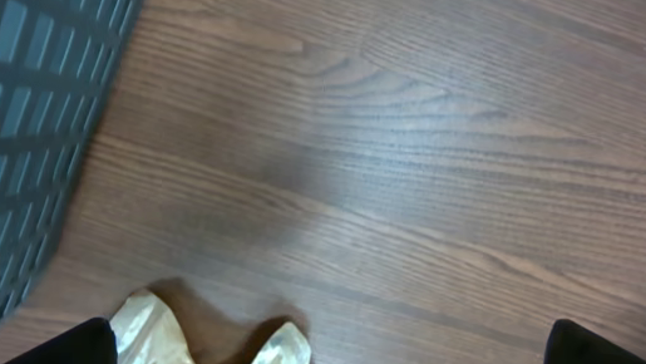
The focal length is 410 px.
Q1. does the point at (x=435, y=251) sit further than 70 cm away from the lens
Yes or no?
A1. No

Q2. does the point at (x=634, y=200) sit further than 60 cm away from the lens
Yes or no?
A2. No

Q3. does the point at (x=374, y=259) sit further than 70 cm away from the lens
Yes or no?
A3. No

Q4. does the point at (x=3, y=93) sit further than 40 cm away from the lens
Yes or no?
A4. No

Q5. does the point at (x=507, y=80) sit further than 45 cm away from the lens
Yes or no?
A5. No

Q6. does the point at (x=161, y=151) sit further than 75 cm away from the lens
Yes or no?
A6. No

